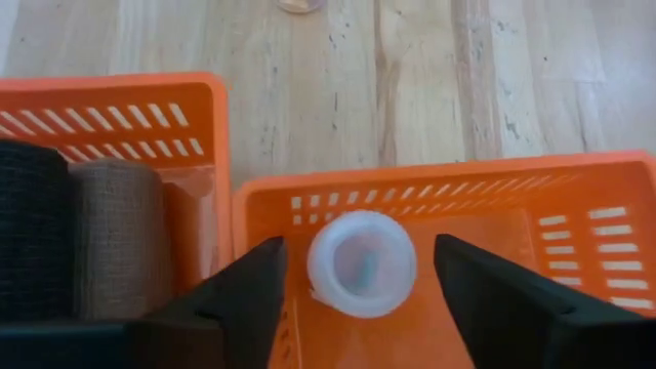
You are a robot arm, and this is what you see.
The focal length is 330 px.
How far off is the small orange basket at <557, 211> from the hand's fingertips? approx. 10.4 centimetres
